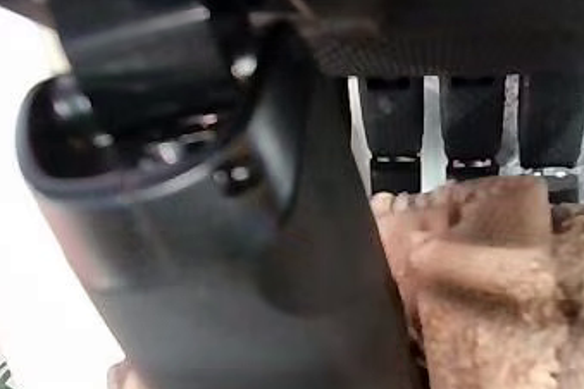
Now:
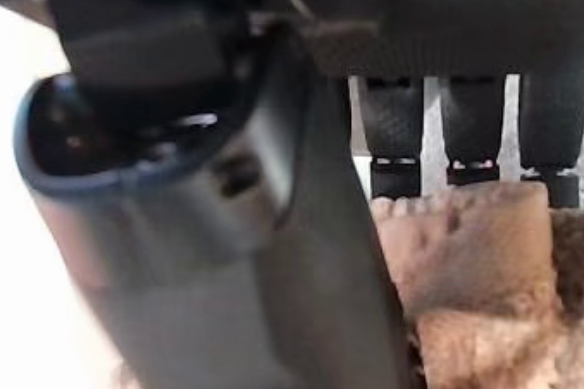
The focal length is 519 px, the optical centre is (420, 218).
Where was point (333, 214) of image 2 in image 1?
on the gripper
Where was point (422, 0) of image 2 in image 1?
on the gripper
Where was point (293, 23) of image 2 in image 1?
on the gripper
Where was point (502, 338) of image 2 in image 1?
moved
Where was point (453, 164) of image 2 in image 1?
on the gripper
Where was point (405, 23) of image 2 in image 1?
on the gripper
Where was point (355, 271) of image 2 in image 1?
on the gripper
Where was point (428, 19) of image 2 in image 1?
on the gripper
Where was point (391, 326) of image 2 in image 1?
on the gripper
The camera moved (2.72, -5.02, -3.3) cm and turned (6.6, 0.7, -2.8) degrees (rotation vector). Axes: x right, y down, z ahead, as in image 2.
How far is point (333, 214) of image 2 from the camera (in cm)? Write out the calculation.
Match in image 1: it moves with the camera, so can't triangulate
Depth by eye ≈ 6.9 cm
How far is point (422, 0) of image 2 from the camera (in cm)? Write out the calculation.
Match in image 1: it moves with the camera, so can't triangulate
Depth by eye ≈ 6.0 cm
